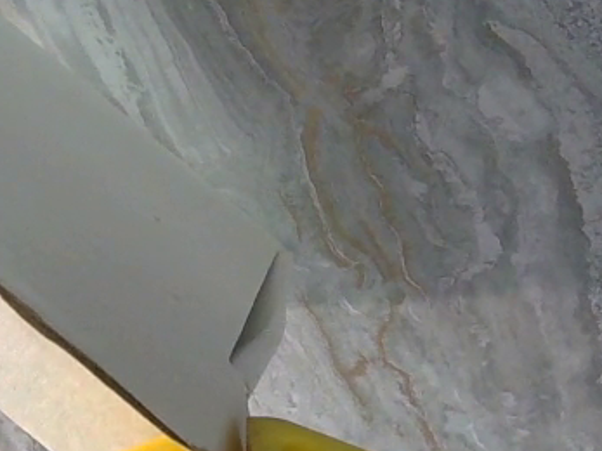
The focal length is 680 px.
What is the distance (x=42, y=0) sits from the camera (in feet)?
0.75

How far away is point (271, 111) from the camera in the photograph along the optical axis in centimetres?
22.5

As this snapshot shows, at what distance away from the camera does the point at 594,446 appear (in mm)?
227

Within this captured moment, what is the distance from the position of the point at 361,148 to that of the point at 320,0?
50 millimetres

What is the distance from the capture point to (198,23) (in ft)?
0.73

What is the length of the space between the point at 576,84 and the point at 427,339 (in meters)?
0.09

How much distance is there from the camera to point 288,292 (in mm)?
230

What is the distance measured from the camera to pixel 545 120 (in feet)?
0.71

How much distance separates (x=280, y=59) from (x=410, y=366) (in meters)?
0.11

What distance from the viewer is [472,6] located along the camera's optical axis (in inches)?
8.45

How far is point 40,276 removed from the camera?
0.279ft

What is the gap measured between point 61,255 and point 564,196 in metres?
0.17

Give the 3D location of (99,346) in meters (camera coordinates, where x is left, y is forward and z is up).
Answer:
(0.025, 0.082, -0.015)

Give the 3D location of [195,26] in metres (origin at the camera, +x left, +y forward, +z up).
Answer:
(0.036, 0.224, 0.067)

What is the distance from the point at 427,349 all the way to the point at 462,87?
85 millimetres

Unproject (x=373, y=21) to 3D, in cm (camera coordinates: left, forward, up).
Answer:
(-2.3, 21.8, 6.5)

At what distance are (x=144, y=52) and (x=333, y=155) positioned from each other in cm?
7.4

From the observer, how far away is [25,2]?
229mm
